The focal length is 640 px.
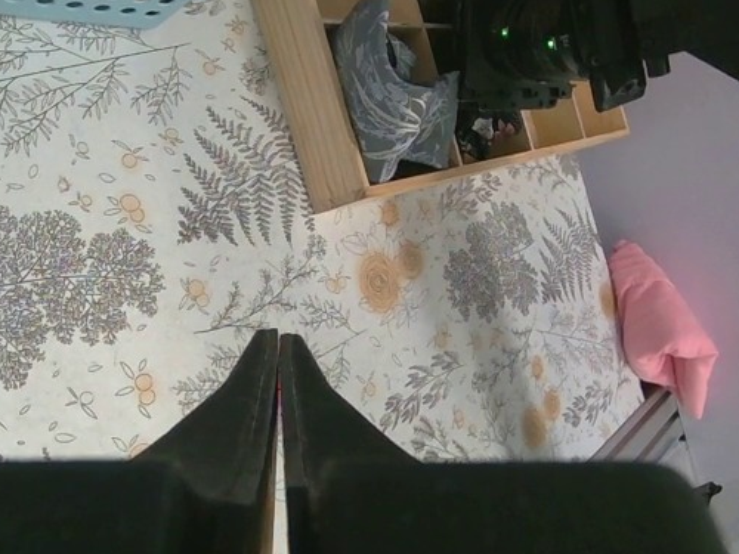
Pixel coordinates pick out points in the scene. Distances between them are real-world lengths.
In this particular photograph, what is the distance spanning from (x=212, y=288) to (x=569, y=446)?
1.333 ft

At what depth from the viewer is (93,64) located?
0.326 meters

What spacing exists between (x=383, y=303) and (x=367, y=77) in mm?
168

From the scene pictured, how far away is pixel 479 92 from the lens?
0.446 metres

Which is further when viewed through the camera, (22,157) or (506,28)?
(506,28)

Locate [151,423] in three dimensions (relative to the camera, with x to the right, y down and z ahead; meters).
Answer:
(-0.114, 0.076, 0.321)

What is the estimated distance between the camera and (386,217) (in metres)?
0.482

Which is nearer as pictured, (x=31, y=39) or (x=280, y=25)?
(x=31, y=39)

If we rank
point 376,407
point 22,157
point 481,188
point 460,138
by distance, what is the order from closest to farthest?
point 22,157
point 376,407
point 460,138
point 481,188

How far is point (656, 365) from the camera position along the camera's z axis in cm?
73.6

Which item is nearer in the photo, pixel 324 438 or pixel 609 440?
pixel 324 438

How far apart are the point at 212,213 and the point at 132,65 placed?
95mm

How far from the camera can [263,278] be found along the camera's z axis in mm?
388

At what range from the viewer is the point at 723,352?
0.758 metres

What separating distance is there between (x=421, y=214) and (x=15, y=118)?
0.310 metres

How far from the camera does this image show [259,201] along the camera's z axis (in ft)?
1.296

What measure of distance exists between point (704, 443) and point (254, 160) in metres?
0.674

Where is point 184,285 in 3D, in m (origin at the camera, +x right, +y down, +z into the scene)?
(-0.104, 0.005, 0.347)

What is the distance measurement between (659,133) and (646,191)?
65mm

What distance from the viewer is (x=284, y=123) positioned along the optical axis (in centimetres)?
42.1

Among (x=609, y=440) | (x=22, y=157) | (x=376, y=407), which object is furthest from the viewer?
(x=609, y=440)

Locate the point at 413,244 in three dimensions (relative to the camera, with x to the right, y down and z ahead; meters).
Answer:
(0.032, -0.025, 0.500)

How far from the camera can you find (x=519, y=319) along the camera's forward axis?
593 mm
